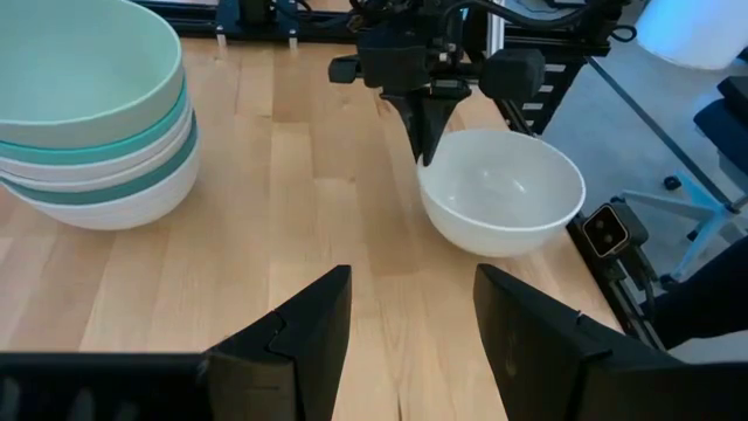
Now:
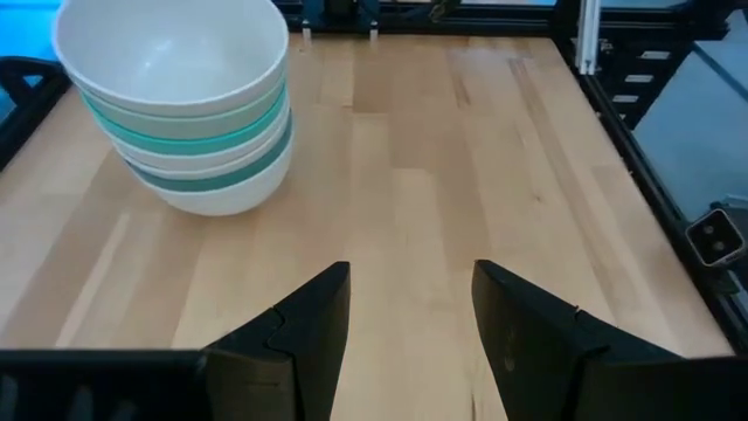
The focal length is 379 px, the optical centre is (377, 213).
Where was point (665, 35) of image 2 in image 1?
[561, 51]
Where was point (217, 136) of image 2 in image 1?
[112, 150]
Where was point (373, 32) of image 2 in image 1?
[292, 40]
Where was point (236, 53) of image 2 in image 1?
[135, 60]
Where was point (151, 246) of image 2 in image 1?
[39, 274]
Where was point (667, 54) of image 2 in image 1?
[564, 67]
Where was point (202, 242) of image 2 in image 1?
[104, 266]
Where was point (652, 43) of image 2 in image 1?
[551, 57]
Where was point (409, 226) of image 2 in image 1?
[332, 236]
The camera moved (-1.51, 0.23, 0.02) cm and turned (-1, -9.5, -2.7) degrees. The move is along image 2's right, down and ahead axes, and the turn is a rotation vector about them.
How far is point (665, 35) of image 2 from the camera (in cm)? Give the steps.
Same point in image 1: (561, 51)
Lens distortion: small
With the camera's turn undone = (561, 51) rotated by (1, 9.5, 2.7) degrees = (657, 37)
Disparity in x = 657 - 665 = -8 px, too small to triangulate
Depth by eye ≈ 62.5 cm
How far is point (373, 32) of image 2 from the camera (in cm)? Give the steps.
Same point in image 1: (292, 40)
Lens distortion: small
With the camera's turn undone = (292, 40) rotated by (1, 9.5, 2.7) degrees = (364, 33)
Disparity in x = 364 - 373 = -9 px, too small to triangulate
Depth by eye ≈ 60.1 cm
